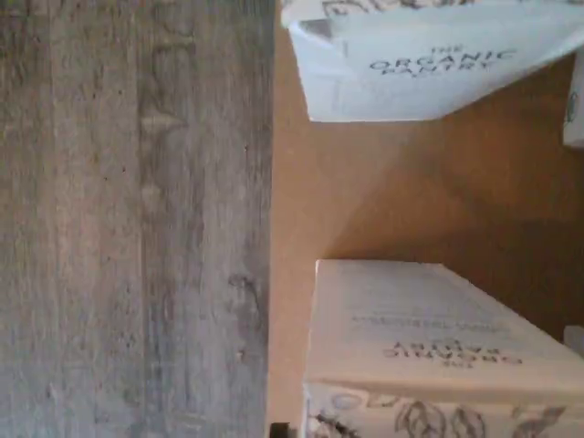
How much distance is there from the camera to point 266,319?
1.204ft

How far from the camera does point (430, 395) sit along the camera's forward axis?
0.105 meters

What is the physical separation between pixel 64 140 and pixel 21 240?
2.84 inches

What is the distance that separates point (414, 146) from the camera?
0.923 feet

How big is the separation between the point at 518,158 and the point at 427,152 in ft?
0.149

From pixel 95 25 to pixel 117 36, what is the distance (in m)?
0.015

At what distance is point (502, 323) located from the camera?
0.157 meters

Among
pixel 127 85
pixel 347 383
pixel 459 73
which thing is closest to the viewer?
pixel 347 383

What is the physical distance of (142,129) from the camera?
1.165 ft

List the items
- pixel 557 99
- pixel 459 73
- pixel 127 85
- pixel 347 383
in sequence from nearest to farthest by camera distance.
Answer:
pixel 347 383 < pixel 459 73 < pixel 557 99 < pixel 127 85

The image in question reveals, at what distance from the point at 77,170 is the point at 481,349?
0.303 meters

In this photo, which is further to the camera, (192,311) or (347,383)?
(192,311)

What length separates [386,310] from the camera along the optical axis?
16.9cm

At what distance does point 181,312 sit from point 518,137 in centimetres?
23.2

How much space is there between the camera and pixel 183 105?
35.3 centimetres

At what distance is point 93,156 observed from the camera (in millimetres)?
357

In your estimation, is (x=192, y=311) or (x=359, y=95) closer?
(x=359, y=95)

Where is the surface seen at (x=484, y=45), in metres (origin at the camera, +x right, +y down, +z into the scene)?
(0.037, -0.037, 0.111)

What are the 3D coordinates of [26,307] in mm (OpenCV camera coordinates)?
(-182, 52, 369)

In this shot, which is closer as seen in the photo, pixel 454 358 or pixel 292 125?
pixel 454 358

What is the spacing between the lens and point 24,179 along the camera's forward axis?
360mm

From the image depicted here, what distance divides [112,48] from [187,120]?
0.064m

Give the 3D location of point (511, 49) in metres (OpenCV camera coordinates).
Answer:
(0.044, -0.037, 0.114)
